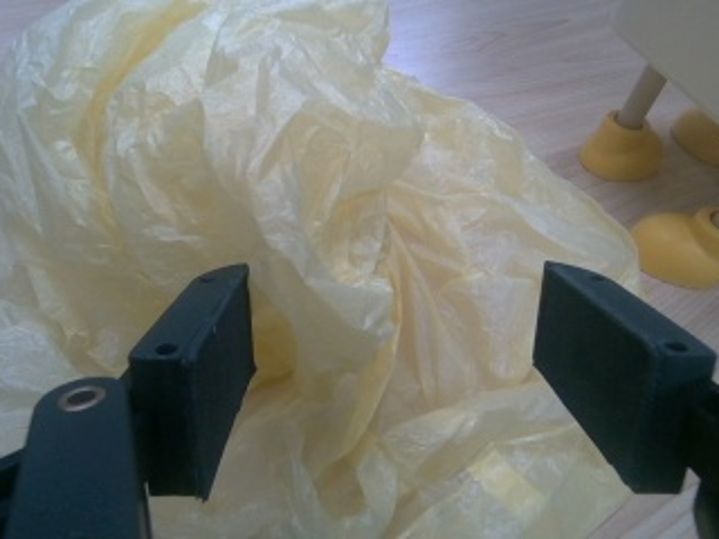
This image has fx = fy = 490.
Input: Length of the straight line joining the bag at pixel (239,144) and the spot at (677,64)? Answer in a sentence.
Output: The distance is about 204mm.
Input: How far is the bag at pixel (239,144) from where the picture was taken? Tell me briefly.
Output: Somewhere near 89mm.
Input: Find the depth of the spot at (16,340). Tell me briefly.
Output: 118mm.
